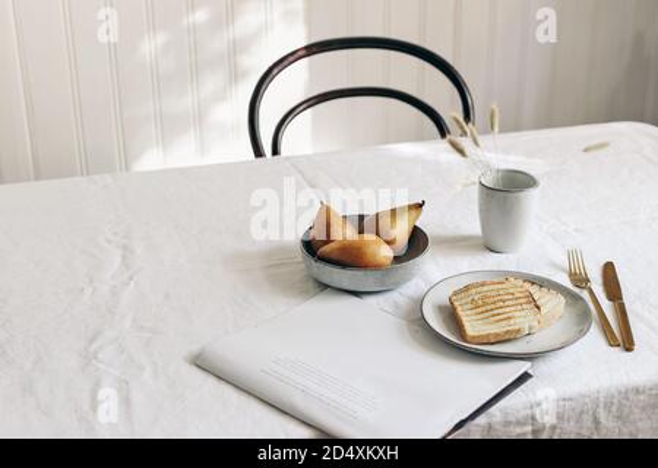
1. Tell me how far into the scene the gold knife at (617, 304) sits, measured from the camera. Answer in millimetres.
1747 millimetres or so.
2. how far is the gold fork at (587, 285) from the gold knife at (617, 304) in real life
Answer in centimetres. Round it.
Roughly 7 centimetres in a straight line.
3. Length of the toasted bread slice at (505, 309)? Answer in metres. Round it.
0.13 metres, roughly.
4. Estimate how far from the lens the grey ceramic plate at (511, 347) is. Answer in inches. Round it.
Somewhere near 64 inches.
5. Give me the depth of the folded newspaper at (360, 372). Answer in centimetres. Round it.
The folded newspaper at (360, 372) sits about 160 centimetres away.
